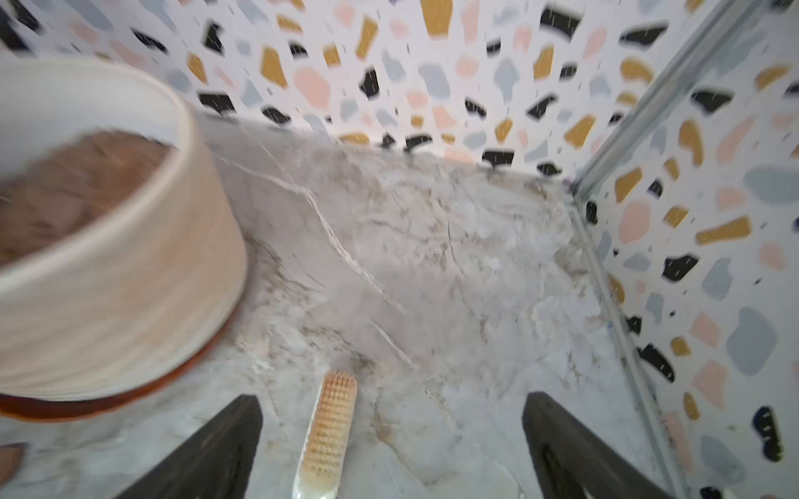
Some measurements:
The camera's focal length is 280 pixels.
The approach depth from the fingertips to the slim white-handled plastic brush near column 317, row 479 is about 5 cm.
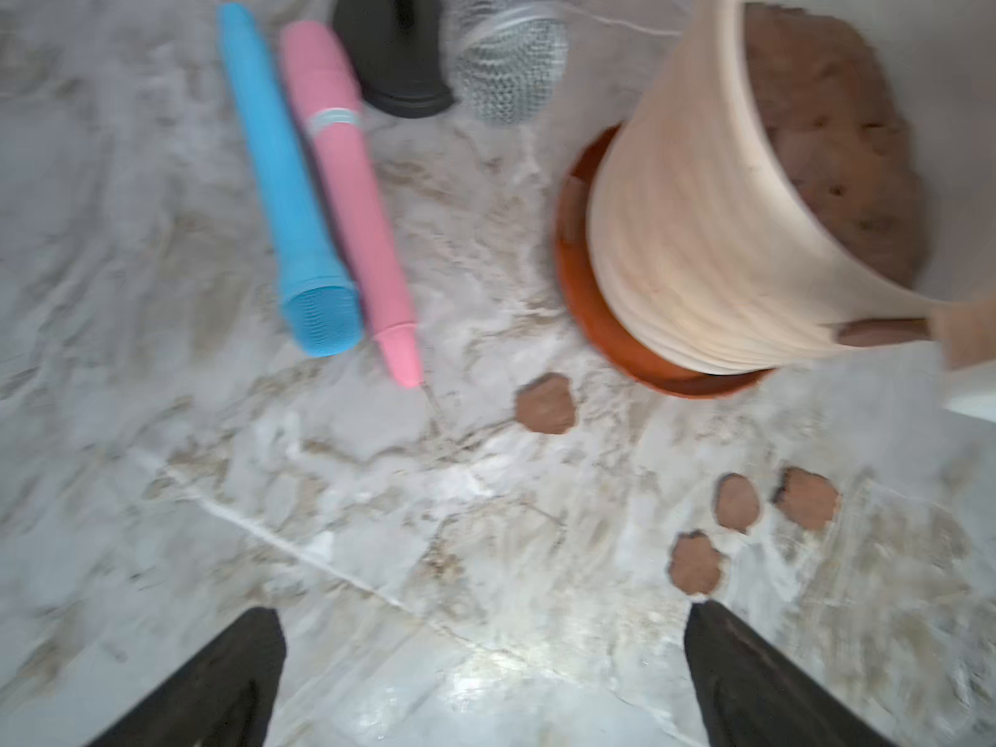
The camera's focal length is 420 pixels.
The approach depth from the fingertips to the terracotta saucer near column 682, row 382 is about 22 cm.
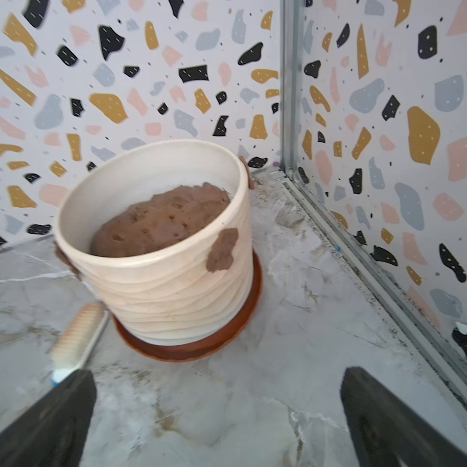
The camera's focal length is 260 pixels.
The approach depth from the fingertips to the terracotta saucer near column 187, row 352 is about 15 cm.
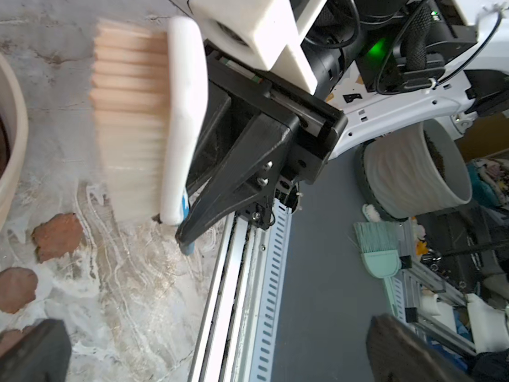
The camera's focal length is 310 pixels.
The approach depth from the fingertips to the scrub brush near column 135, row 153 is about 2 cm.
